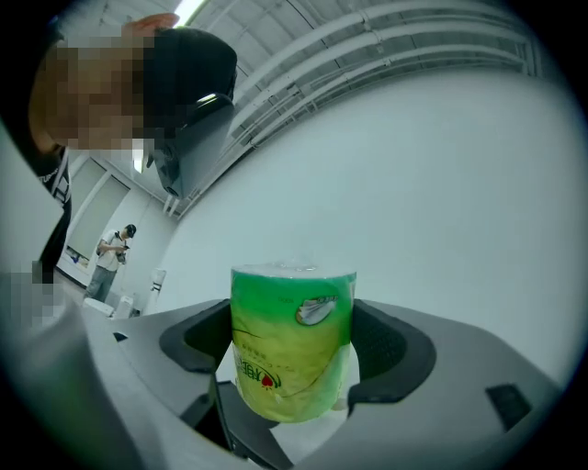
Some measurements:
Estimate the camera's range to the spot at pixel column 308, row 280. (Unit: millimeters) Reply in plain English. I'd estimate 60 millimeters.
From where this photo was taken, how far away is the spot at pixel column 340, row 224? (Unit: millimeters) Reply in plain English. Roughly 266 millimeters.
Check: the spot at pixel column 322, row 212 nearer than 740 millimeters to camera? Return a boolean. True
